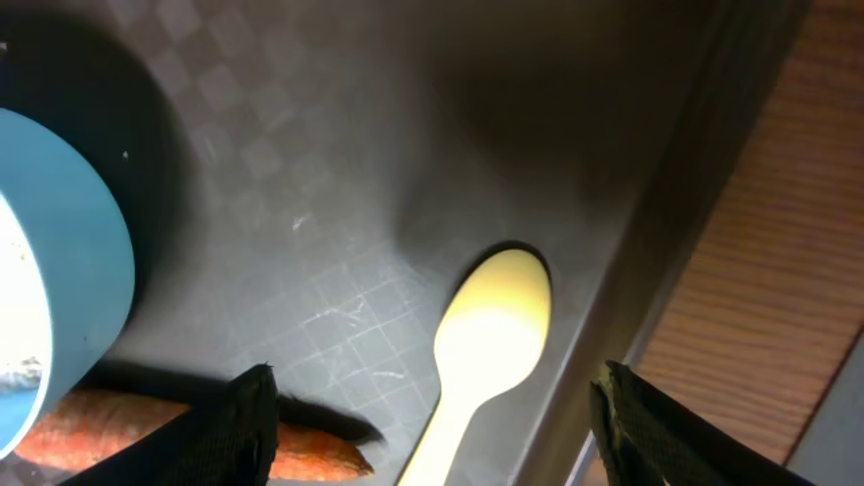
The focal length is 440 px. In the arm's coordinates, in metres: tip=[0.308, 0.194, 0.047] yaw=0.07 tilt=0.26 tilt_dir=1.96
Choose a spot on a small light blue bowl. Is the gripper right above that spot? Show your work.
Small light blue bowl: pixel (56, 193)
Spot straight below the gripper: (440, 319)
Gap right in the image ≈ -0.105 m
Gap up in the image ≈ 0.042 m
Image right, in the arm's axes = (cos(yaw), sin(yaw)) = (cos(0.07), sin(0.07)) = (0.998, 0.070)
Image up, in the arm's axes = (-sin(yaw), cos(yaw)) = (-0.070, 0.998)
Move = gap right × image right + gap up × image up = -0.105 × (0.998, 0.070) + 0.042 × (-0.070, 0.998) = (-0.108, 0.035) m
New position = tip + move = (0.308, 0.194) + (-0.108, 0.035) = (0.200, 0.229) m
Distance to move = √((-0.108)² + 0.035²) = 0.114 m
Lined up (within 0.02 m)? 0.114 ≥ 0.02, so no
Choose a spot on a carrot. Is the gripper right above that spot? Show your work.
Carrot: pixel (100, 420)
Spot straight below the gripper: (440, 319)
Gap right in the image ≈ -0.120 m
Gap up in the image ≈ -0.039 m
Image right, in the arm's axes = (cos(yaw), sin(yaw)) = (cos(0.07), sin(0.07)) = (0.998, 0.070)
Image up, in the arm's axes = (-sin(yaw), cos(yaw)) = (-0.070, 0.998)
Move = gap right × image right + gap up × image up = -0.120 × (0.998, 0.070) + (-0.039) × (-0.070, 0.998) = (-0.117, -0.047) m
New position = tip + move = (0.308, 0.194) + (-0.117, -0.047) = (0.191, 0.147) m
Distance to move = √((-0.117)² + (-0.047)²) = 0.126 m
Lined up (within 0.02 m)? 0.126 ≥ 0.02, so no
